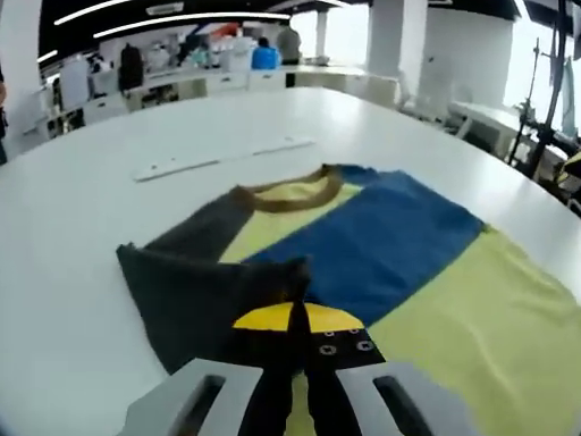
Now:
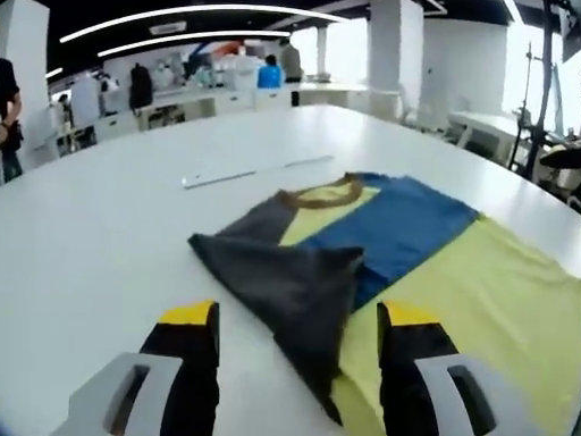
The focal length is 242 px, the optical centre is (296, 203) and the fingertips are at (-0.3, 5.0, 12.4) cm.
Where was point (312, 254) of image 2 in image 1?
[247, 273]
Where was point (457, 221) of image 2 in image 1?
[459, 235]
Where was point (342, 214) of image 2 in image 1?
[309, 219]
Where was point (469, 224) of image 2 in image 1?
[473, 238]
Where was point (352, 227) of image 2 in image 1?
[318, 238]
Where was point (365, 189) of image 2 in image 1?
[345, 186]
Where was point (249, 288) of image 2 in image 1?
[162, 323]
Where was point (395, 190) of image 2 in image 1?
[382, 188]
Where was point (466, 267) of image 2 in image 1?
[466, 297]
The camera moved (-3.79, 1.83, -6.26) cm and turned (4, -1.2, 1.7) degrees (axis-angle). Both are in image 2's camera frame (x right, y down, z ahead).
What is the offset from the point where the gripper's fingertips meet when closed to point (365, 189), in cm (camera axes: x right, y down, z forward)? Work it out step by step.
Same point in image 1: (345, 186)
Lens distortion: too large to triangulate
Depth ≈ 33.8 cm
Right of the camera ≈ 10.0 cm
Down from the camera ≈ -2.1 cm
From the fingertips = (right, down, depth) − fingertips = (10.0, -2.1, 33.8) − (-0.3, 5.0, 12.4) = (10.3, -7.1, 21.4) cm
Between the fingers? no
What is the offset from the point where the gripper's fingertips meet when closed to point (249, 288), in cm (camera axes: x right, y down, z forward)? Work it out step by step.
Same point in image 1: (162, 323)
Lens distortion: too large to triangulate
Depth ≈ 18.2 cm
Right of the camera ≈ -3.8 cm
Down from the camera ≈ 6.8 cm
From the fingertips = (right, down, depth) − fingertips = (-3.8, 6.8, 18.2) − (-0.3, 5.0, 12.4) = (-3.5, 1.8, 5.8) cm
Between the fingers? no
